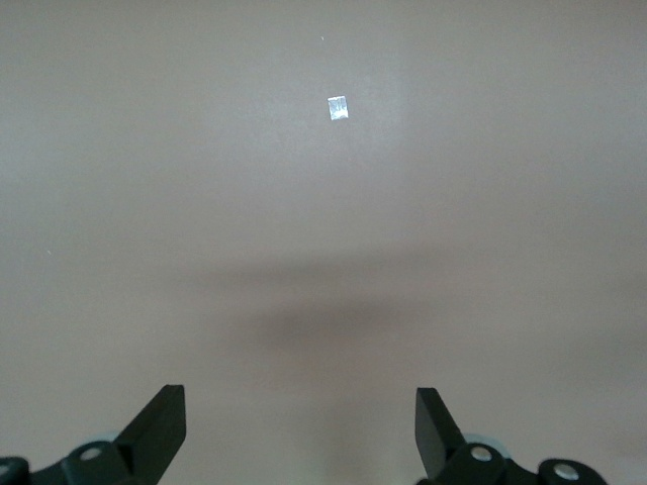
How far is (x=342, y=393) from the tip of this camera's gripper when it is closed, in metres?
0.489

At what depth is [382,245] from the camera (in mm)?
578

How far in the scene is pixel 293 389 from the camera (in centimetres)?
61.9

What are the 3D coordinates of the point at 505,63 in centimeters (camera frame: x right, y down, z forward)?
(24.6, -25.2, 53.3)

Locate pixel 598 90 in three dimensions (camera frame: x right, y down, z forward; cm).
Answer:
(37.9, -21.8, 54.0)

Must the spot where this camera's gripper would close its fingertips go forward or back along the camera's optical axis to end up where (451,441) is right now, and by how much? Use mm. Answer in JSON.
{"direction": "back", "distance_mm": 50}

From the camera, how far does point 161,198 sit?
0.564 meters

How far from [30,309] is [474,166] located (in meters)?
0.697

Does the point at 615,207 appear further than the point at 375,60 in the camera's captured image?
Yes

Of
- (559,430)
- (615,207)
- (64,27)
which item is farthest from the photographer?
(559,430)

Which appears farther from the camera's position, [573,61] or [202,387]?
[202,387]

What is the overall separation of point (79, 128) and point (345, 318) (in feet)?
1.540

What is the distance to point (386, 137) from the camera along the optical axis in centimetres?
55.1

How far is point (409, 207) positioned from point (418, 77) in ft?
0.588

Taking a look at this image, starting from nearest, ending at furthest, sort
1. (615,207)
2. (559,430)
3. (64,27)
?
(64,27) < (615,207) < (559,430)

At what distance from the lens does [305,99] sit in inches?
21.28

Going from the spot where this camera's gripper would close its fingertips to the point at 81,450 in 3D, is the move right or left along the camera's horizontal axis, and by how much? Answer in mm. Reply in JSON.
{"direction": "left", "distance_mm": 56}

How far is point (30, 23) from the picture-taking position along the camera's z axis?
0.521m

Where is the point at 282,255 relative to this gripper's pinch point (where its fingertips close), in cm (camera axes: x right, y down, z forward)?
(-5.5, -5.0, 41.6)

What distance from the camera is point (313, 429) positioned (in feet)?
2.075

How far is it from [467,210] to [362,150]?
0.580 feet

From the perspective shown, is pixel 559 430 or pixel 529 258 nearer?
pixel 529 258

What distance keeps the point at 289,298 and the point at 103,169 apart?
0.326 metres

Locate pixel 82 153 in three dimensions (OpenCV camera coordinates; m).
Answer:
(-0.347, -0.133, 0.552)

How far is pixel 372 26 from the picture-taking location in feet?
1.719

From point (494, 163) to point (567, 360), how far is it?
0.334m

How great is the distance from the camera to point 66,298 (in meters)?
0.591
